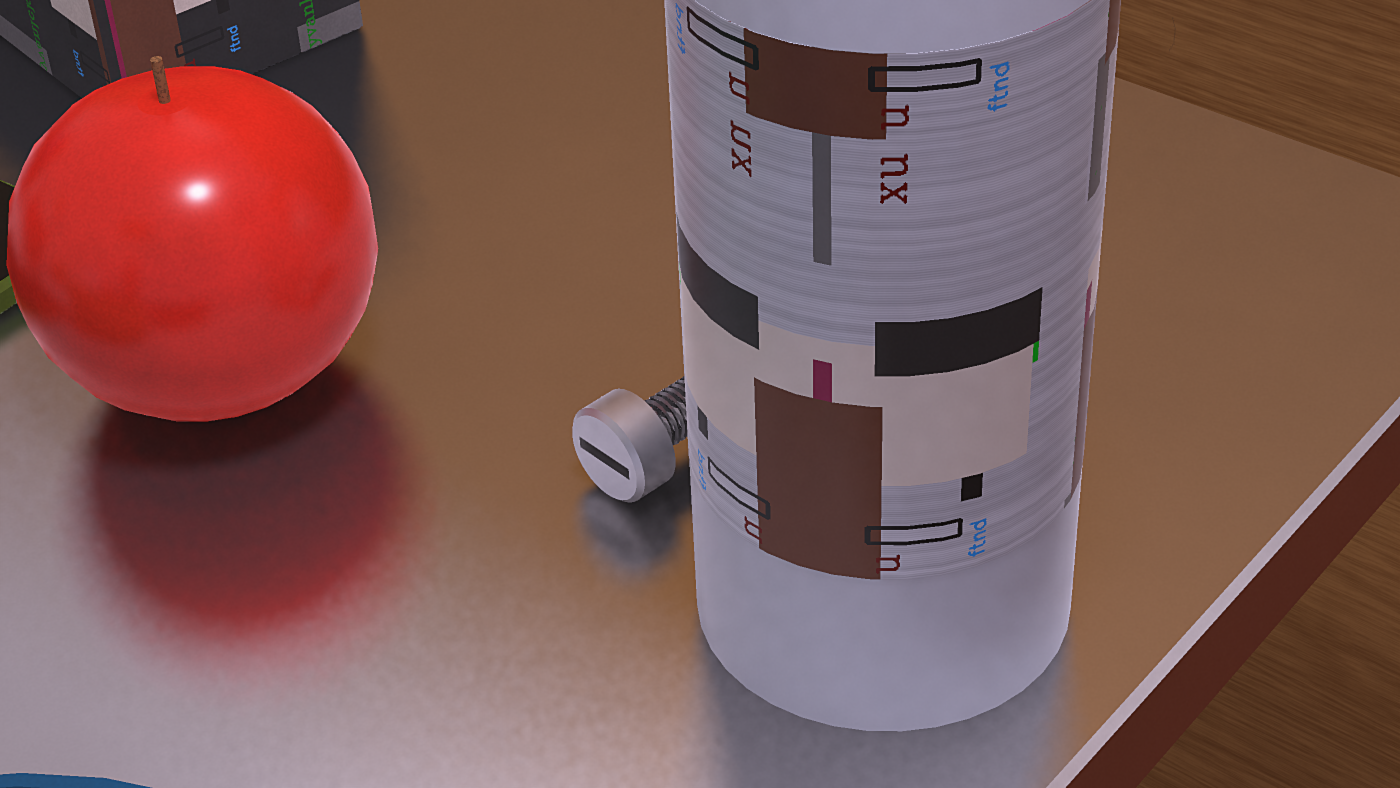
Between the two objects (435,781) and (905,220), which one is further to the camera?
(435,781)

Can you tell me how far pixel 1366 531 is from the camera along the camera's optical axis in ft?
2.56

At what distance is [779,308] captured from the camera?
40.4 cm

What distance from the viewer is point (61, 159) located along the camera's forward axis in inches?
19.82

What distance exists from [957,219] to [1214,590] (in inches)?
5.38

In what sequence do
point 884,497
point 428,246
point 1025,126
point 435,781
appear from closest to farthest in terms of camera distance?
point 1025,126 → point 884,497 → point 435,781 → point 428,246

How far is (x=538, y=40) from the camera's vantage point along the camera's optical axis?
2.190ft

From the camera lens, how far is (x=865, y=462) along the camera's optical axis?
0.42 m

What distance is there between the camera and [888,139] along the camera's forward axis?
376 mm

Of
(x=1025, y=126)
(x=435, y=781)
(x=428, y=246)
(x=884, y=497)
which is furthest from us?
(x=428, y=246)

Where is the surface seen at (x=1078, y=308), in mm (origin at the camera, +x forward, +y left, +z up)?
(418, -66, 15)

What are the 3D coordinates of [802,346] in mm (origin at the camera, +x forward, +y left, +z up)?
(406, -17, 8)

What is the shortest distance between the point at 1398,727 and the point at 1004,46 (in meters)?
0.51

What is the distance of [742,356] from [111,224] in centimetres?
15.2

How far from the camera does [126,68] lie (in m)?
0.63

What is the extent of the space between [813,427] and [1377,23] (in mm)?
332

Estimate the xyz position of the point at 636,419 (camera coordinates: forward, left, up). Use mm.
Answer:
(502, 13, -5)

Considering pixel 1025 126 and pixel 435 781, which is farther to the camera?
pixel 435 781

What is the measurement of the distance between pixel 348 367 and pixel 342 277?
0.04m

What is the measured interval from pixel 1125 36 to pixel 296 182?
1.065ft

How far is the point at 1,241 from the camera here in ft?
1.92

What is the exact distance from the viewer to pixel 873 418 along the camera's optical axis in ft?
1.35

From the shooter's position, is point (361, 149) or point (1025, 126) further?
point (361, 149)
